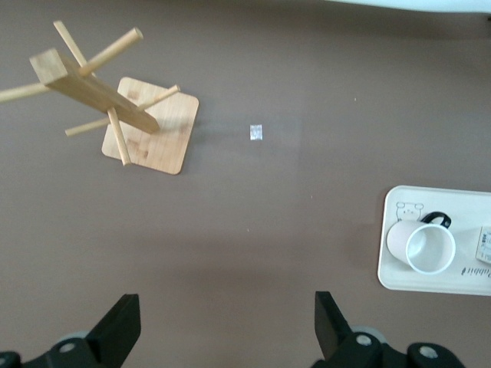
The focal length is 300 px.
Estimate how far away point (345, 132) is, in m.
0.612
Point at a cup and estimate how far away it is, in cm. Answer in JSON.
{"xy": [423, 244], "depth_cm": 62.9}
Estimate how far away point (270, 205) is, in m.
0.612
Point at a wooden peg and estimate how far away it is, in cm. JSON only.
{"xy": [113, 116], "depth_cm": 36.5}
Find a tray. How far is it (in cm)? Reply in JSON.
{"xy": [468, 276], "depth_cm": 63.6}
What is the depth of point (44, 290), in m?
0.599
